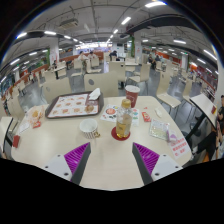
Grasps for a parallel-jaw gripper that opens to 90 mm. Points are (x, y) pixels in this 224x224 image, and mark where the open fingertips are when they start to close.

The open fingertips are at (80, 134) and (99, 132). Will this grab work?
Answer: Yes

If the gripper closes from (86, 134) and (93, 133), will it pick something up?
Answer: No

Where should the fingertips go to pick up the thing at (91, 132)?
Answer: [[80, 132], [99, 127]]

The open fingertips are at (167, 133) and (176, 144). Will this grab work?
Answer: No

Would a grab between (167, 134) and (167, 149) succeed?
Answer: No

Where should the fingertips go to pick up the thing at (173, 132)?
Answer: [[165, 137], [177, 139]]

